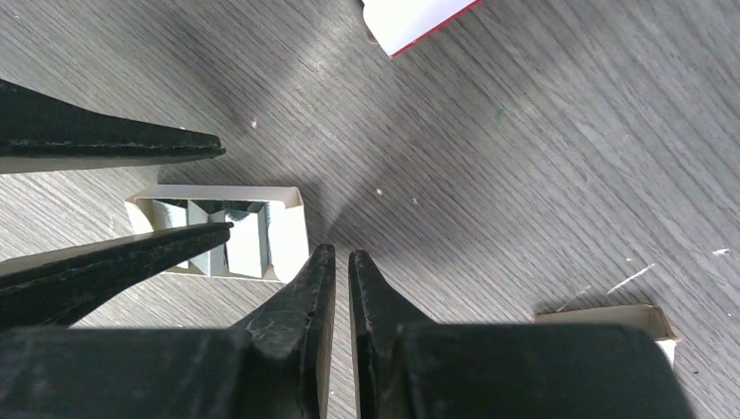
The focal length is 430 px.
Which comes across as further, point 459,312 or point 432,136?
point 459,312

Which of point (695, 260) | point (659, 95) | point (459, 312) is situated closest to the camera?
point (659, 95)

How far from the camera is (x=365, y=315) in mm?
86

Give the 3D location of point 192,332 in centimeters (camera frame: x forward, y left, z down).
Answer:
(3.3, 1.4, 1.0)

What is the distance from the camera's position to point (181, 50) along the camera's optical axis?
12.4 centimetres

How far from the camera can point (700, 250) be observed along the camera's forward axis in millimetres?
133

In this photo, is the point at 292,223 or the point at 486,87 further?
the point at 292,223

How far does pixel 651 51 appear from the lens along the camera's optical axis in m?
0.11

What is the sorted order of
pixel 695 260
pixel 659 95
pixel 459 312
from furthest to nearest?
pixel 459 312 > pixel 695 260 > pixel 659 95

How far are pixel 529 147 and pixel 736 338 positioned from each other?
10.1 cm

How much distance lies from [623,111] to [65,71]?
0.17 m

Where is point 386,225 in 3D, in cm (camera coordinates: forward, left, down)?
(14.6, -0.5, 0.6)

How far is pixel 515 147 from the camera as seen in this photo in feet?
0.41

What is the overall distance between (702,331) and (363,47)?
145mm

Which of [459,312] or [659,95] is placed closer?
[659,95]

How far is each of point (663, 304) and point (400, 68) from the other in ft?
0.38

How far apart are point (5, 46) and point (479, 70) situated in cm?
14.8

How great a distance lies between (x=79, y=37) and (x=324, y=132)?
8.1 cm

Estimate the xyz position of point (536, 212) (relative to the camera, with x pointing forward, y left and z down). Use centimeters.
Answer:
(13.5, -5.1, 0.1)

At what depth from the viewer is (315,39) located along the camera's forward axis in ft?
0.38

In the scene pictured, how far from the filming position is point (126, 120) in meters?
0.10

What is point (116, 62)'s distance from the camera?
0.13 m

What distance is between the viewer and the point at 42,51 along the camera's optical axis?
0.13m
